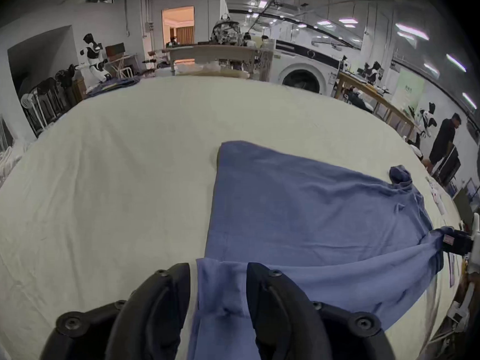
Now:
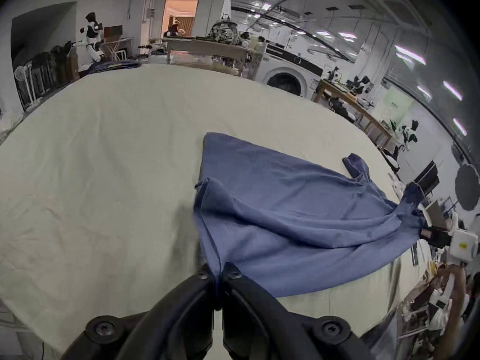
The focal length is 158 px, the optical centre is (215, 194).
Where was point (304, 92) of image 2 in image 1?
[323, 88]
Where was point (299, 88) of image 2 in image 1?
[317, 85]
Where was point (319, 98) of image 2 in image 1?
[339, 92]
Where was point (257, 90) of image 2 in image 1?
[273, 92]
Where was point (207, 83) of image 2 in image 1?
[215, 94]
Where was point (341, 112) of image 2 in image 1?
[358, 104]
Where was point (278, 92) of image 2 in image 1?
[296, 92]
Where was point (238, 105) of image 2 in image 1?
[259, 119]
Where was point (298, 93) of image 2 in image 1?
[317, 90]
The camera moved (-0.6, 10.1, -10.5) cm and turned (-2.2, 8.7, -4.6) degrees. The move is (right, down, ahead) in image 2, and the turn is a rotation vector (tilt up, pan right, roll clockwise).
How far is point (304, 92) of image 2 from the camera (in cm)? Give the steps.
Same point in image 1: (323, 88)
Lens distortion: too large to triangulate
Depth ~ 115.5 cm
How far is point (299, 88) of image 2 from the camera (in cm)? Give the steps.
Same point in image 1: (317, 85)
Lens distortion: too large to triangulate
Depth ~ 114.2 cm
